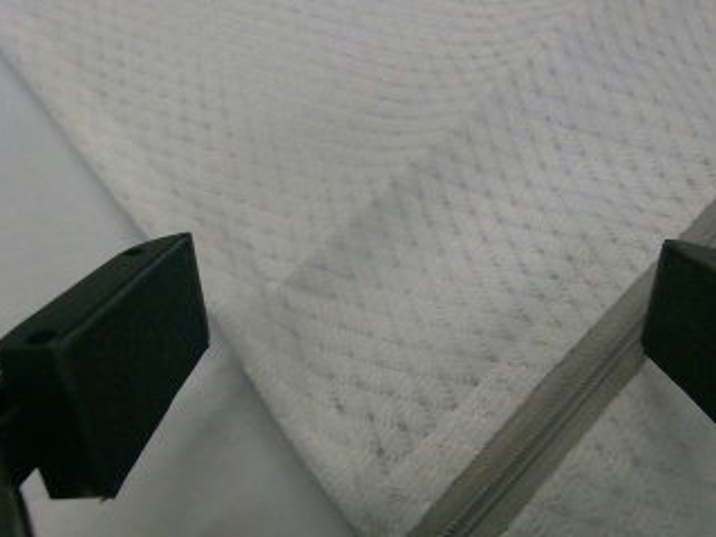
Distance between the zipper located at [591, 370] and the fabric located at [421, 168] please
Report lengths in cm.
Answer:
7 centimetres
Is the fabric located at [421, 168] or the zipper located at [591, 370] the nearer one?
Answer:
the zipper
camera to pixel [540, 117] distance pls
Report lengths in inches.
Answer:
5 inches
